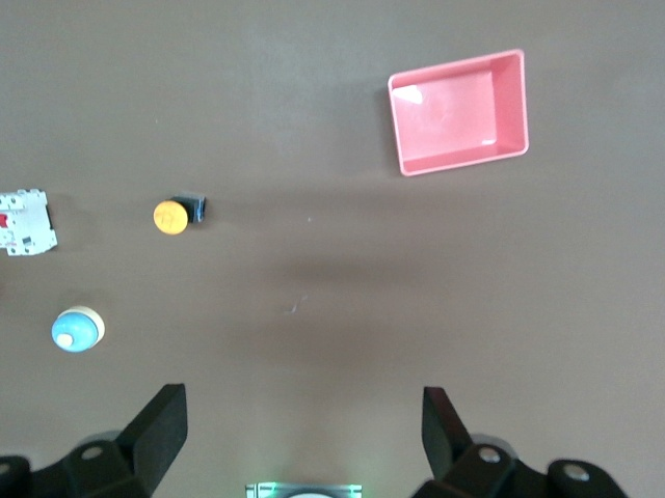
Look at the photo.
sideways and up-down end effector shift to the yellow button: 175 mm to the left, 66 mm up
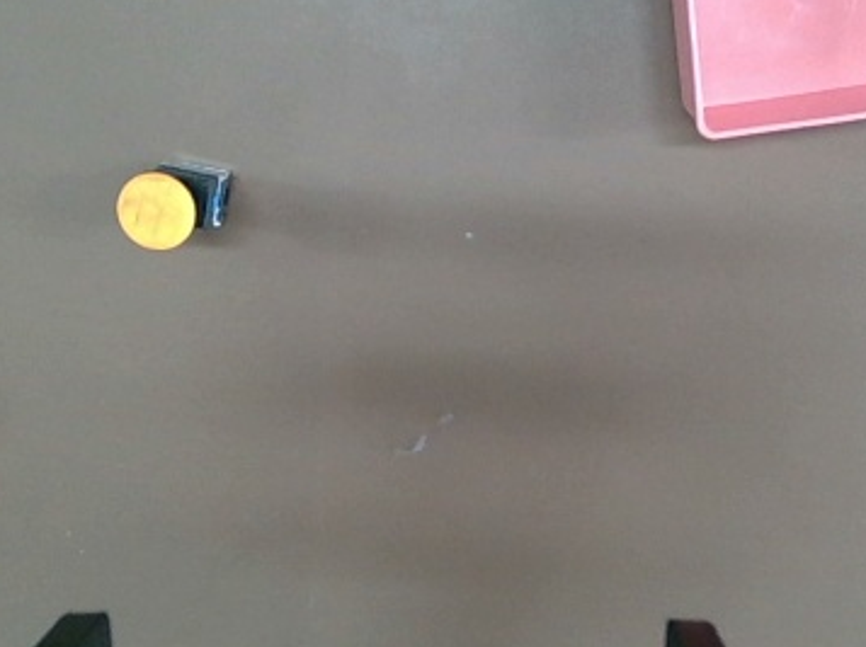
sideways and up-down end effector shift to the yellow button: 134 mm to the left, 68 mm up
